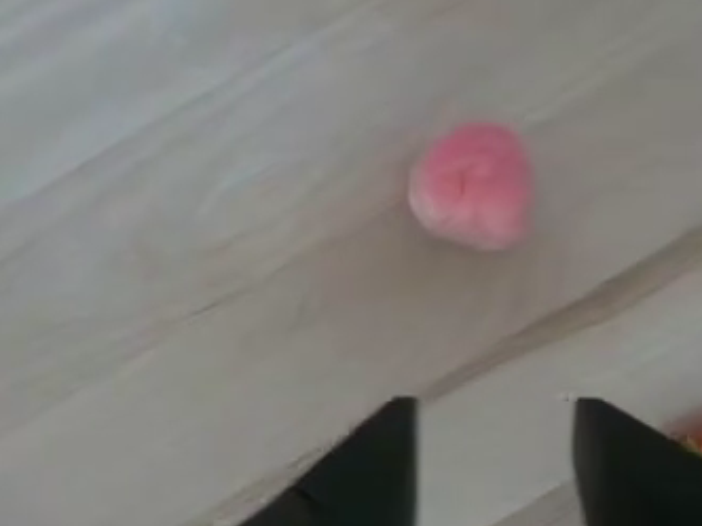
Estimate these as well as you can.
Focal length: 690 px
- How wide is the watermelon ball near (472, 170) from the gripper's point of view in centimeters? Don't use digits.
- Three centimetres
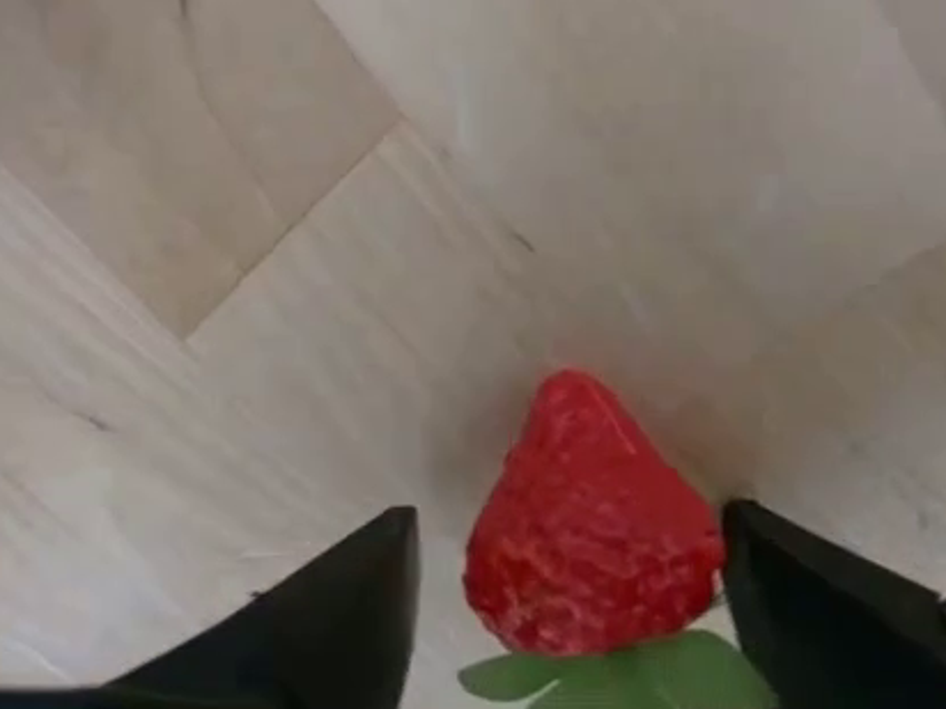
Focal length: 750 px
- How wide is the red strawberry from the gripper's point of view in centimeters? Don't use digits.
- Three centimetres
